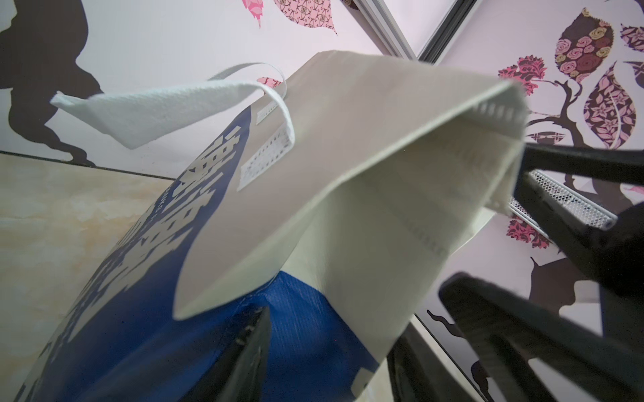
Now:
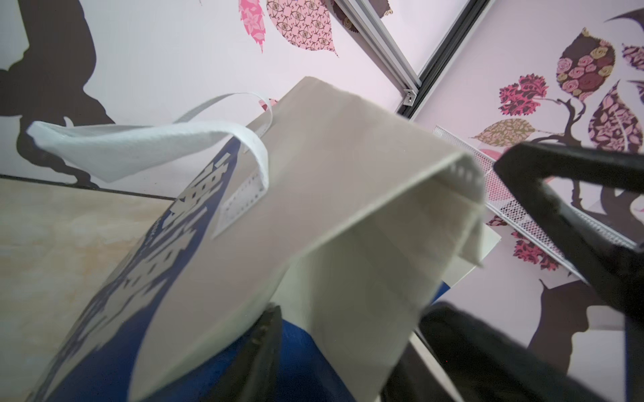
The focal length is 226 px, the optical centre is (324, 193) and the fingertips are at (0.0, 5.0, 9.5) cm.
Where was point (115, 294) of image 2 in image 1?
[131, 252]
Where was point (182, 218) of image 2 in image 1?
[195, 185]
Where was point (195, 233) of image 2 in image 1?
[214, 192]
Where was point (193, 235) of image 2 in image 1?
[213, 194]
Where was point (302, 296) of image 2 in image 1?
[316, 255]
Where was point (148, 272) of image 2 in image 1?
[167, 228]
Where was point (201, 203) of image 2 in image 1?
[214, 171]
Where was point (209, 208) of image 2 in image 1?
[226, 172]
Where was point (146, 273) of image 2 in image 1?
[165, 229]
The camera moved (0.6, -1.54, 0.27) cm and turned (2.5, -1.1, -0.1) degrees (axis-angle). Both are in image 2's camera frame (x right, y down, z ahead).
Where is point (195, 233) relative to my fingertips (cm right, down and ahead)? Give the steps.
Same point in image 1: (214, 192)
Lens distortion: small
Corrected for the turn = (214, 192) rotated by (-2.5, 1.1, 0.1) degrees = (219, 202)
Parallax in y = 202 - 233 = -31 px
Pixels from centre = 202 - 193 = 9 px
Depth = (focal length * move down - pixels from centre * move ahead) / parallax = (226 * (-1.54) - 9 * 0.27) / (-31) = (-348.04 - 2.43) / (-31) = -350.47 / (-31) = 11.3 cm
Right of the camera = (x - centre x) * depth / focal length = (195 - 324) * 11.3 / 226 = -6.5 cm
Down from the camera = (y - centre y) * depth / focal length = (233 - 193) * 11.3 / 226 = 2.0 cm
Offset = (right, down, depth) - fingertips = (-6.5, 2.0, 11.3) - (0.0, 5.0, 9.5) = (-6.5, -3.0, 1.8) cm
Between the fingers? no
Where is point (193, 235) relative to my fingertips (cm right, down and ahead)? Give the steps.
Same point in image 1: (213, 194)
Lens distortion: small
Corrected for the turn = (213, 194) rotated by (-2.5, 1.1, 0.1) degrees = (218, 204)
Parallax in y = 204 - 235 = -31 px
Pixels from centre = 204 - 193 = 11 px
Depth = (focal length * move down - pixels from centre * move ahead) / parallax = (226 * (-1.54) - 11 * 0.27) / (-31) = (-348.04 - 2.97) / (-31) = -351.01 / (-31) = 11.3 cm
Right of the camera = (x - centre x) * depth / focal length = (193 - 324) * 11.3 / 226 = -6.6 cm
Down from the camera = (y - centre y) * depth / focal length = (235 - 193) * 11.3 / 226 = 2.1 cm
Offset = (right, down, depth) - fingertips = (-6.6, 2.1, 11.3) - (0.0, 5.0, 9.5) = (-6.6, -2.9, 1.8) cm
Between the fingers? no
